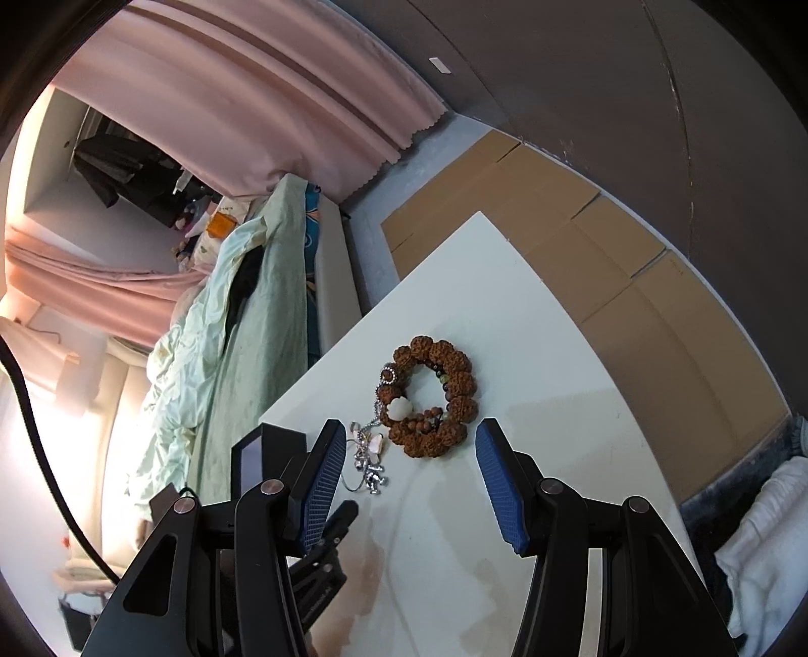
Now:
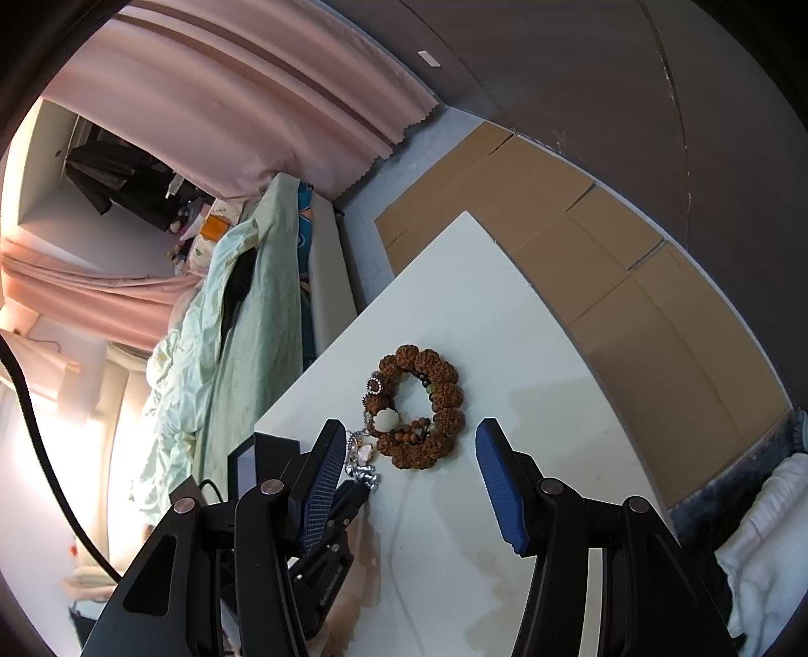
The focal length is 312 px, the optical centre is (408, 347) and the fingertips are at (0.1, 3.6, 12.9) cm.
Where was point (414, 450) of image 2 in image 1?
[427, 438]
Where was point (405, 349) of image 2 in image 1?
[420, 340]
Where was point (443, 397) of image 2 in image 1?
[458, 384]
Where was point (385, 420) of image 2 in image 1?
[399, 408]
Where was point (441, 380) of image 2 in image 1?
[456, 369]
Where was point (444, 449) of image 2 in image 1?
[458, 436]
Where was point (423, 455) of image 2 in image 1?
[436, 442]
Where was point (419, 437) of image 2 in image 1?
[432, 426]
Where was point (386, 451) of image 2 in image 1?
[398, 440]
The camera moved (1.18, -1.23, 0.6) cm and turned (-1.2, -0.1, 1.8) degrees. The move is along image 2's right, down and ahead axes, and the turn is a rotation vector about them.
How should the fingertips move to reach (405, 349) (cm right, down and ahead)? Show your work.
Match in image 1: (420, 340)
Lens distortion: small
With the camera's turn undone = (420, 340) rotated by (1.2, 0.1, -1.8) degrees = (420, 333)
Disparity in y = 333 − 349 = -16 px
Pixels from centre = 333 − 347 = -14 px
Depth = (focal length × move down − pixels from centre × move ahead) / disparity = (312 × (-1.23) − (-14) × 0.6) / (-16) = (-383.76 − (-8.4)) / (-16) = -375.36 / (-16) = 23.5 cm
Right of the camera = (x − centre x) × depth / focal length = (405 − 408) × 23.5 / 312 = -0.2 cm
Down from the camera = (y − centre y) × depth / focal length = (349 − 347) × 23.5 / 312 = 0.2 cm
From the fingertips = (right, down, depth) − fingertips = (-0.2, 0.2, 23.5) − (0.1, 3.6, 12.9) = (-0.3, -3.4, 10.6) cm
Between the fingers? no
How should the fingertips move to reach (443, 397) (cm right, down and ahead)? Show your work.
Match in image 1: (458, 384)
Lens distortion: small
With the camera's turn undone = (458, 384) rotated by (1.2, 0.1, -1.8) degrees = (459, 376)
Disparity in y = 376 − 397 = -21 px
Pixels from centre = 376 − 347 = 29 px
Depth = (focal length × move down − pixels from centre × move ahead) / disparity = (312 × (-1.23) − 29 × 0.6) / (-21) = (-383.76 − 17.4) / (-21) = -401.16 / (-21) = 19.1 cm
Right of the camera = (x − centre x) × depth / focal length = (443 − 408) × 19.1 / 312 = 2.1 cm
Down from the camera = (y − centre y) × depth / focal length = (397 − 347) × 19.1 / 312 = 3.1 cm
From the fingertips = (right, down, depth) − fingertips = (2.1, 3.1, 19.1) − (0.1, 3.6, 12.9) = (2.0, -0.5, 6.2) cm
Between the fingers? no
